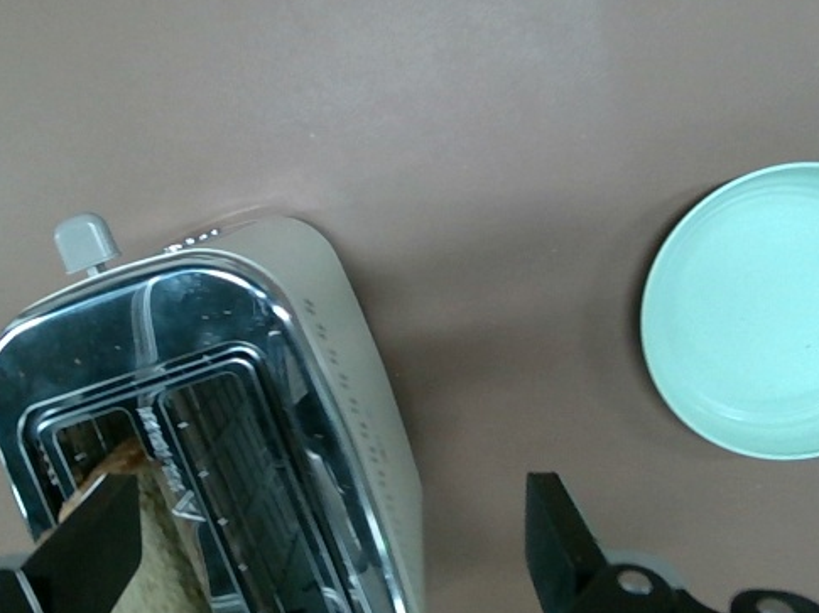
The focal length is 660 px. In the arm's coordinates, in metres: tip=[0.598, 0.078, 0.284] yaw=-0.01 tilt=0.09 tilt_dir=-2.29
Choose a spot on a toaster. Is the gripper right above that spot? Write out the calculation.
Toaster: at (338, 385)
Going straight down, the gripper lands at: (387, 261)
Offset right in the image ≈ -0.015 m
Offset up in the image ≈ -0.025 m
Image right, in the arm's axes = (cos(yaw), sin(yaw)) = (cos(-0.01), sin(-0.01)) = (1.000, -0.010)
Image up, in the arm's axes = (-sin(yaw), cos(yaw)) = (0.010, 1.000)
Move = offset right · image right + offset up · image up = -0.015 · (1.000, -0.010) + (-0.025) · (0.010, 1.000) = (-0.015, -0.025) m
Goal = tip + move = (0.598, 0.078) + (-0.015, -0.025) = (0.583, 0.053) m
Distance to move = √((-0.015)² + (-0.025)²) = 0.029 m
Lined up (within 0.02 m)? 0.029 ≥ 0.02, so no
